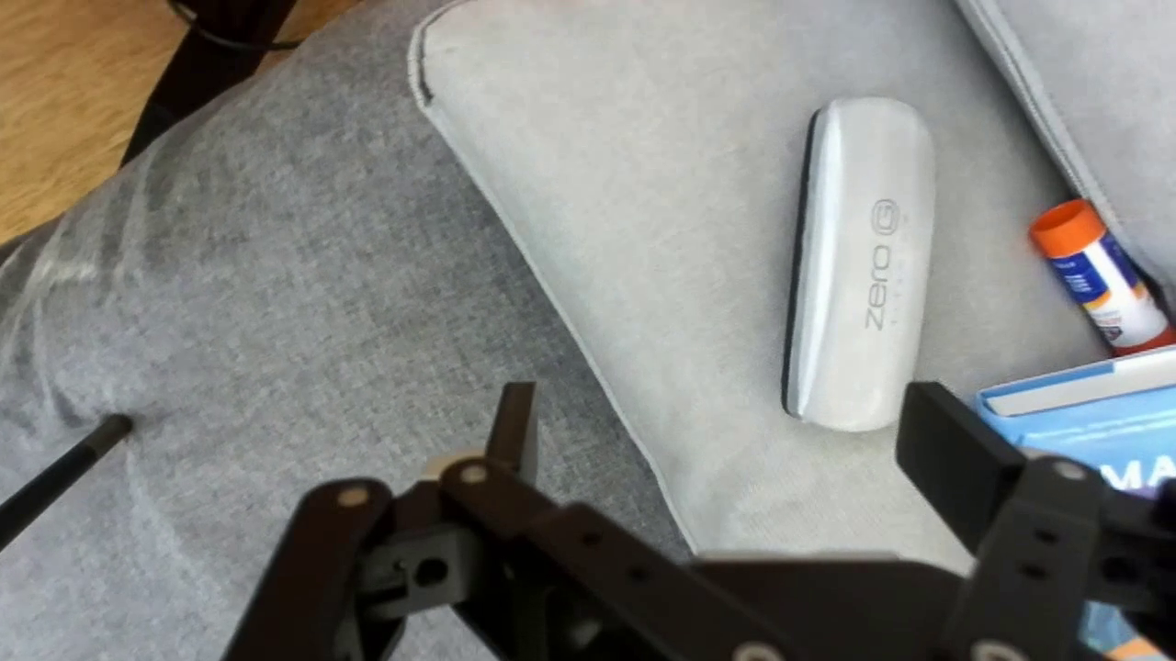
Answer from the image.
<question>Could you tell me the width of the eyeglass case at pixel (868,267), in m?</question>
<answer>Looks like 0.06 m.</answer>
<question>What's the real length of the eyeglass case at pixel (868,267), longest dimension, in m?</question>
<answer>It comes to about 0.16 m.</answer>
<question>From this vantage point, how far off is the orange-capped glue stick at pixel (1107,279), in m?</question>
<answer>Depth: 0.35 m.</answer>
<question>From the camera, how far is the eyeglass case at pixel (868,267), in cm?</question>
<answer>About 32 cm.</answer>
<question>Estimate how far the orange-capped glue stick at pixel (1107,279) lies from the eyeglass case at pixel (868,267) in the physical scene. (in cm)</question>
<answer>14 cm</answer>
